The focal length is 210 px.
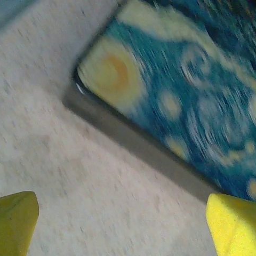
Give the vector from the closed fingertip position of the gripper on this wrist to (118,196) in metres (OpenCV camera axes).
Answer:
(-0.007, 0.040, 0.132)

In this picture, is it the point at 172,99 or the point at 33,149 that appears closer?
the point at 172,99

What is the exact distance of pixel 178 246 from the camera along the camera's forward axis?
9.92 inches

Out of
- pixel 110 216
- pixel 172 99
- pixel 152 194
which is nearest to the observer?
pixel 172 99

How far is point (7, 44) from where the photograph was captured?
0.191 m

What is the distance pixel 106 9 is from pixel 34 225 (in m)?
0.232

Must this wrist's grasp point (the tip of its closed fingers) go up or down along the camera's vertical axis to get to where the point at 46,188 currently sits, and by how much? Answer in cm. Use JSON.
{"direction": "down", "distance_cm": 2.4}

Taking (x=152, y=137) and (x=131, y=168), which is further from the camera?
(x=131, y=168)

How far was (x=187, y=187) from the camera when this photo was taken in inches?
10.25

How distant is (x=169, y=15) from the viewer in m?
0.163

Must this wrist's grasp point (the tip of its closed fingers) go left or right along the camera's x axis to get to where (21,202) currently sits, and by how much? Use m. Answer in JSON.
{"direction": "left", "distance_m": 0.038}

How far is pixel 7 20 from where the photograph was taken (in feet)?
0.636

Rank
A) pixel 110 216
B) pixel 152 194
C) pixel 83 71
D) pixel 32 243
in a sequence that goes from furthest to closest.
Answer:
pixel 152 194
pixel 110 216
pixel 32 243
pixel 83 71

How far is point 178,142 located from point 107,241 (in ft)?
0.452

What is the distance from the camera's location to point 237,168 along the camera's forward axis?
7.08 inches

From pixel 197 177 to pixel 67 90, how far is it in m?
0.147

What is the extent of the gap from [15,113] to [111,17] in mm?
123

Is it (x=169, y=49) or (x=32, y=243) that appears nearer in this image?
(x=169, y=49)

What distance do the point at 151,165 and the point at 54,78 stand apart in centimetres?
14.4

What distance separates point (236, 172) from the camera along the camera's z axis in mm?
179

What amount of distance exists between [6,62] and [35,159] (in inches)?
3.78

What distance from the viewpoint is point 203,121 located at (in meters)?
0.168

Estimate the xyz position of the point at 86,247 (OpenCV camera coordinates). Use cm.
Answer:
(-4.2, 12.2, 20.8)

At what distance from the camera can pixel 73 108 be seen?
212mm

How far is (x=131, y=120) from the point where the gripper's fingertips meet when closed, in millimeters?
64

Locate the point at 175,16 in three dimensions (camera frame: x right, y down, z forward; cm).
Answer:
(3.8, -8.8, 16.5)

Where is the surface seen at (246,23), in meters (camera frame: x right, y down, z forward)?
(0.111, -0.099, 0.198)
